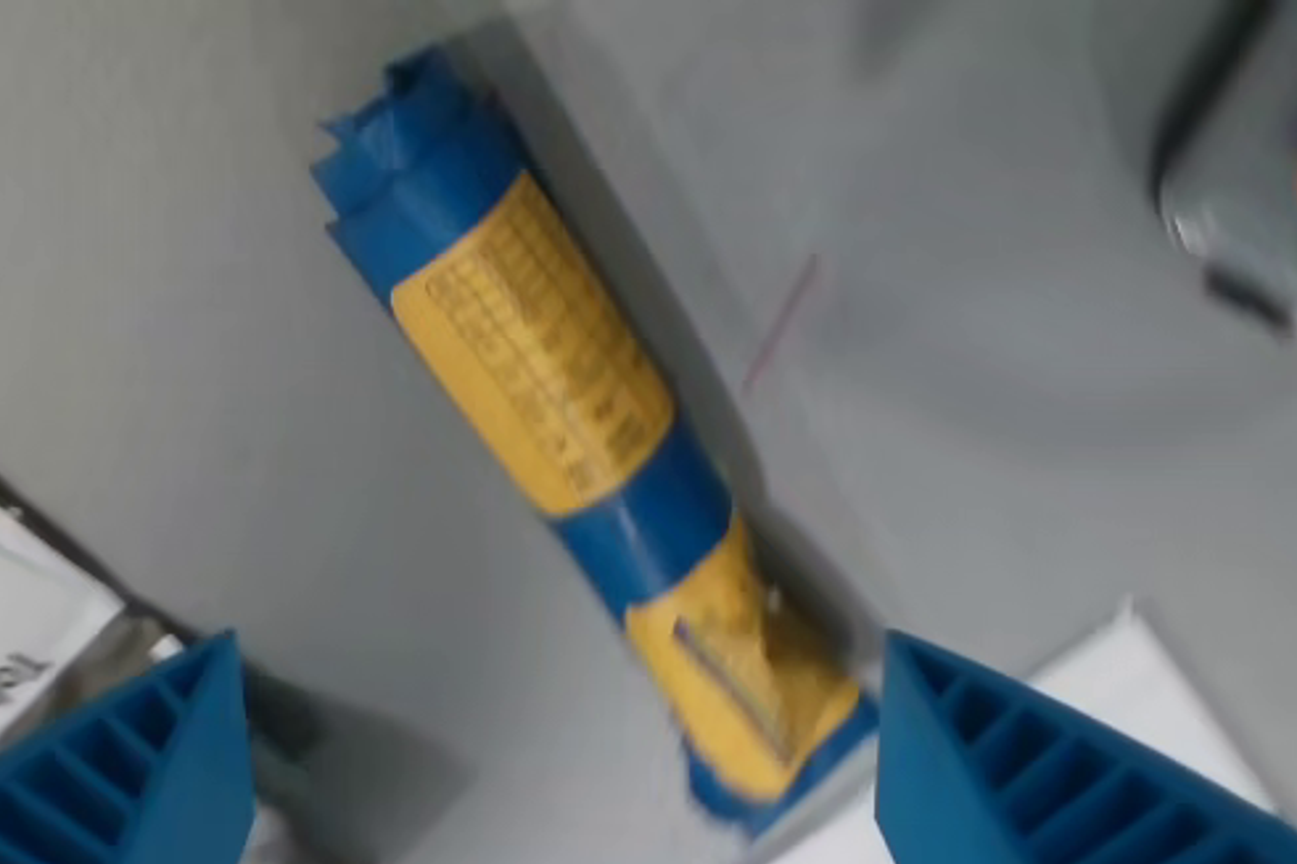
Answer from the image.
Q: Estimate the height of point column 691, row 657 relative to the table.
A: Its height is 3.2 cm.
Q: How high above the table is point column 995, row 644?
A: It's 0.0 cm up.
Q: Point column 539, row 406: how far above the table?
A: Its height is 3.2 cm.
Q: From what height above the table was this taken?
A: The camera is at 29.8 cm.
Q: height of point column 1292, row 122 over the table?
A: It's 2.0 cm up.
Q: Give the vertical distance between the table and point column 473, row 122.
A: Its height is 2.6 cm.
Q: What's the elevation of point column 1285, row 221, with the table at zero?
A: Its height is 2.3 cm.
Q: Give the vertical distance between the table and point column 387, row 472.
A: It's 0.0 cm up.
